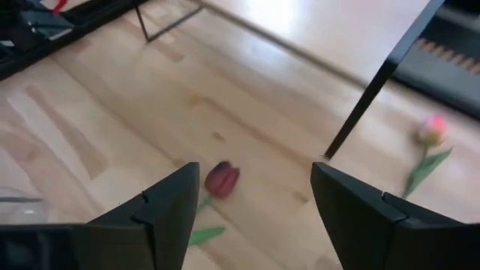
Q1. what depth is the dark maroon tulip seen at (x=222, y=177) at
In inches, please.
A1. I'd say 11.6 in.

